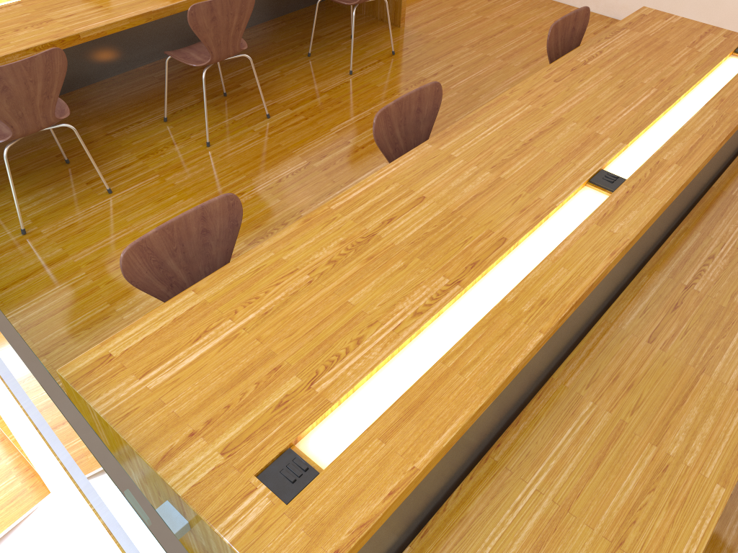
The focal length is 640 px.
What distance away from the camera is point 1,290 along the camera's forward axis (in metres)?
2.44

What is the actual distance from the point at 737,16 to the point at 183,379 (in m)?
4.43

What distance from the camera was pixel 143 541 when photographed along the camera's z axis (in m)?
1.15

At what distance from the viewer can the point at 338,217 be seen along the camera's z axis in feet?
6.11

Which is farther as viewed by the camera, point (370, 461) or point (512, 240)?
point (512, 240)

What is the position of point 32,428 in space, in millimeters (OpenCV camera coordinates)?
(-1204, 542, 2285)

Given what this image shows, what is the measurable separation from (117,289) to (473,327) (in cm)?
153

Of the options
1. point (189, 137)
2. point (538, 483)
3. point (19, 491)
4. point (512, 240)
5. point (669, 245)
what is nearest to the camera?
point (538, 483)

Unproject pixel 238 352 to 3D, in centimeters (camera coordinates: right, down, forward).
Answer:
(-30, 18, 148)

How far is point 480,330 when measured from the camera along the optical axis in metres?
1.55

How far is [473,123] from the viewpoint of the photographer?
230 centimetres

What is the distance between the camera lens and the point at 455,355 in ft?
4.90

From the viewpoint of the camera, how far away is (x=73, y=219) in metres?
2.77

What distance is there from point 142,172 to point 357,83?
143cm

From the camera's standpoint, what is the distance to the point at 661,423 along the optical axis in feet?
5.74

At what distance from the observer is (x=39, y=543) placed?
11043 mm

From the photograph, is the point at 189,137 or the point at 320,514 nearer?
the point at 320,514

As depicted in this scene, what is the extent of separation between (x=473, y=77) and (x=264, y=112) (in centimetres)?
132

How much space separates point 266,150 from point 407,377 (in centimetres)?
207

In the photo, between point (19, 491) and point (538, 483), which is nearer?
point (538, 483)

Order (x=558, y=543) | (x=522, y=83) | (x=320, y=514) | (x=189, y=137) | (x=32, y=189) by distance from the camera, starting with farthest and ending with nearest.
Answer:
(x=189, y=137), (x=32, y=189), (x=522, y=83), (x=558, y=543), (x=320, y=514)

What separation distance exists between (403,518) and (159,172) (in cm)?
224

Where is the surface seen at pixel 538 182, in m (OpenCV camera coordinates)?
(0.54, -0.30, 2.03)
